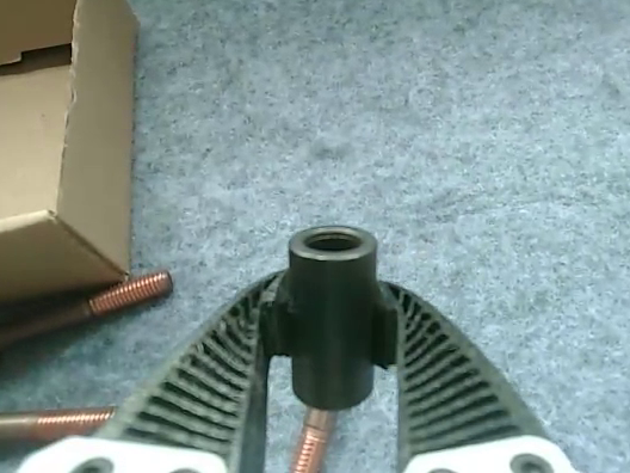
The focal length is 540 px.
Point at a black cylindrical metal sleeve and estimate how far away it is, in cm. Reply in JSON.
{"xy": [331, 278], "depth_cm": 10.8}
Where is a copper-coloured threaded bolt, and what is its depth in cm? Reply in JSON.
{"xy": [44, 425], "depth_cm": 17.2}
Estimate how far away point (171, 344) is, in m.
0.191
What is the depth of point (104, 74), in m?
0.220
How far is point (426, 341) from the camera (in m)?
0.102
